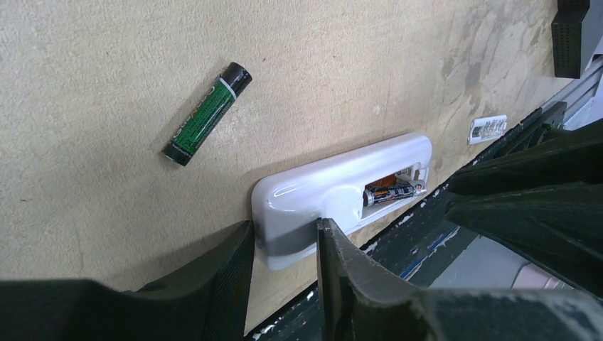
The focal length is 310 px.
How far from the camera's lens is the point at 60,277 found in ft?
0.344

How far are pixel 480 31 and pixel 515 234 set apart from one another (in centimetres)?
16.5

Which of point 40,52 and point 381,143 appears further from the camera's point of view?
point 381,143

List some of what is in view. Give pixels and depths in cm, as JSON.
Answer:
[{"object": "white remote control", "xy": [334, 185], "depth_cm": 15.2}]

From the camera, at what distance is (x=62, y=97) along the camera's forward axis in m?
0.090

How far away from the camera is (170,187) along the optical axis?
11.9cm

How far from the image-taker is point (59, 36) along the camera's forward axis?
8.5 centimetres

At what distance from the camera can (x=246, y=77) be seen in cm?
11.4

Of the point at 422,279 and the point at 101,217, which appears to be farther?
the point at 422,279

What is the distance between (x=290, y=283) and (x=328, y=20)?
0.477ft

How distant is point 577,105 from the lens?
1.618ft

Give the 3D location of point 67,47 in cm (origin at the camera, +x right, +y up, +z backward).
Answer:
(-6.9, 3.6, -8.7)

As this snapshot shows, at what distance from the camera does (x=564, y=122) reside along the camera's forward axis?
1.555 feet

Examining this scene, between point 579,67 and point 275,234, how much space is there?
1.400 ft

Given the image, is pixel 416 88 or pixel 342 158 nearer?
pixel 342 158

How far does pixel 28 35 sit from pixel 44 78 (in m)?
0.011

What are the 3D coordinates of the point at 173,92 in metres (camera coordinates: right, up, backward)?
(-0.048, 0.029, -0.109)

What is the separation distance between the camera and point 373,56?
6.60 inches
